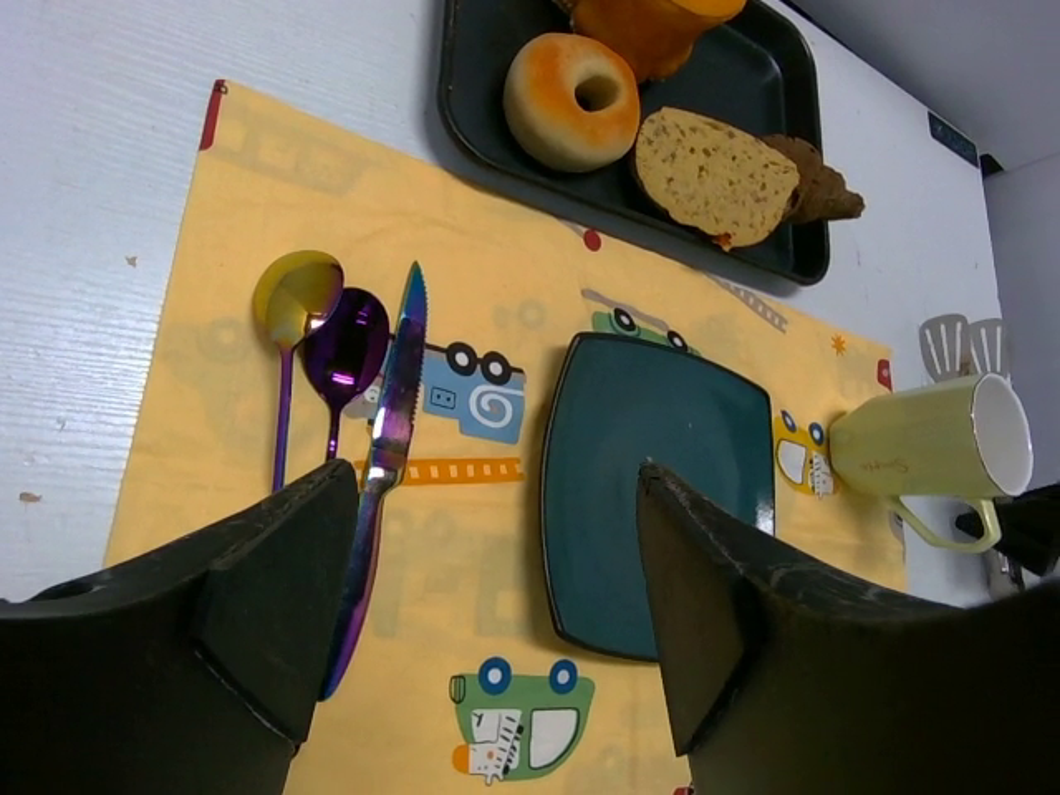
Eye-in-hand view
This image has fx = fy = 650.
how long is the bread @ (722, 183)
[cm]
Answer: 11.0
If you stretched a string from the bread @ (722, 183) straight to the pale yellow mug @ (951, 438), how long would it be in cm?
Answer: 22.5
